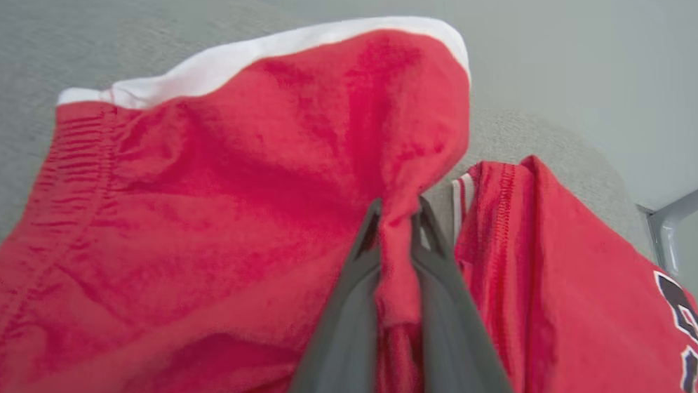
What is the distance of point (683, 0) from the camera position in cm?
39.2

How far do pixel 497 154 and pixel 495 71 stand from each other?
1.173 ft

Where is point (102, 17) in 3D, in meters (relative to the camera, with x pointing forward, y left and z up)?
(0.230, 0.160, 0.116)

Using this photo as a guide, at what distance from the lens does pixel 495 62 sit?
53.9cm

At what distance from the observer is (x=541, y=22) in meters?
0.469

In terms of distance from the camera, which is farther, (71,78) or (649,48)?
(649,48)

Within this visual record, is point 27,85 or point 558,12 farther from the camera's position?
point 558,12

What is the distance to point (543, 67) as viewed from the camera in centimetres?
52.3

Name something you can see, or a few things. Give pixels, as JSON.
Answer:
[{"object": "white band", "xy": [273, 50]}]

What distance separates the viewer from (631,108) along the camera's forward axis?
1.767 feet

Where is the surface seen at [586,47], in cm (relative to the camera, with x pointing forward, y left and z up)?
(48.0, -36.2, 22.8)

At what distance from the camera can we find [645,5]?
412 mm

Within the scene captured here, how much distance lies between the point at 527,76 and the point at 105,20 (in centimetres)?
55.9

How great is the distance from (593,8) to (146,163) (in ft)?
1.859

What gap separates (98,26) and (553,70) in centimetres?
58.3

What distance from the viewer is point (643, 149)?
1.967ft

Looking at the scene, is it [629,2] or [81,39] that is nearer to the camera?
[81,39]

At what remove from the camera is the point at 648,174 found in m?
0.647
